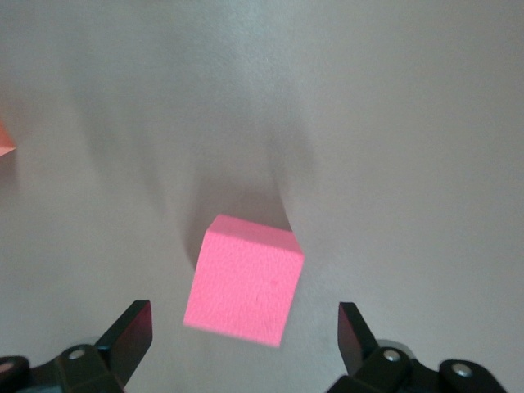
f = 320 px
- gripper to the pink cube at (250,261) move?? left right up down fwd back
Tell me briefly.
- The fingertips need to go 2 mm to the right, 25 mm up and 22 mm forward.
